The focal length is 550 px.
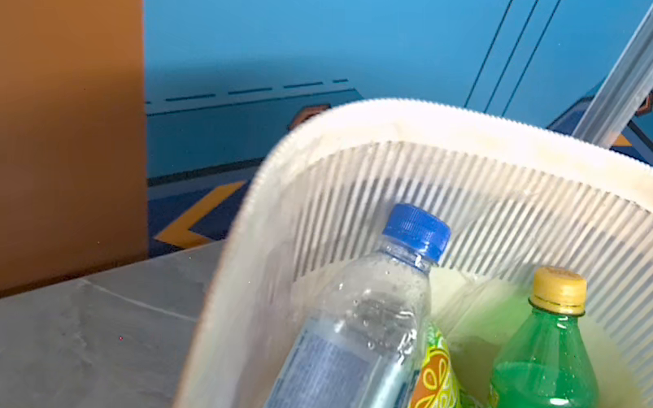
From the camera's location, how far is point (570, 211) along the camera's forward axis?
0.906 feet

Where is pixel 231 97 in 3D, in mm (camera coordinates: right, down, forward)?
(-69, -80, 451)

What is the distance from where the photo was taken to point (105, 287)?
0.509 metres

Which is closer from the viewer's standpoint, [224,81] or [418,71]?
[224,81]

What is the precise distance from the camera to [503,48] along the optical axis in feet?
1.779

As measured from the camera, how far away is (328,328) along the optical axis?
244 mm

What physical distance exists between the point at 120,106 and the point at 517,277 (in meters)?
0.290

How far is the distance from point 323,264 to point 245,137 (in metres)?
0.226

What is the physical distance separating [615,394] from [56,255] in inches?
17.02

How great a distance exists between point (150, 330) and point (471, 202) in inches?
12.21

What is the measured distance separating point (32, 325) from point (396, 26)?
1.154 feet

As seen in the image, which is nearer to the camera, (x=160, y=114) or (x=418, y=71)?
(x=160, y=114)

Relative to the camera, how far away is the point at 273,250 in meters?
0.220

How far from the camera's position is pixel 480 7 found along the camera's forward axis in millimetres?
484

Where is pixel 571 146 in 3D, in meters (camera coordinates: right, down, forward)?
(0.123, -0.027, 0.254)

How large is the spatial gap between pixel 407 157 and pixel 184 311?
30.5 centimetres

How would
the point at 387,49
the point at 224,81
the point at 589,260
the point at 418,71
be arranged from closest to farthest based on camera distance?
the point at 589,260
the point at 224,81
the point at 387,49
the point at 418,71

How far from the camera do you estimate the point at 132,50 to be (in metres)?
0.388

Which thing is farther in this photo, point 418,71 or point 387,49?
point 418,71

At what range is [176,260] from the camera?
0.531 meters

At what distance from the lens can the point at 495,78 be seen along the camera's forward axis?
574mm

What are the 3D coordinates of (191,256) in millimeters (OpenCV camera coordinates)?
(-112, 40, 537)

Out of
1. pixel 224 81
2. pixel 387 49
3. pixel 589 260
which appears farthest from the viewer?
pixel 387 49
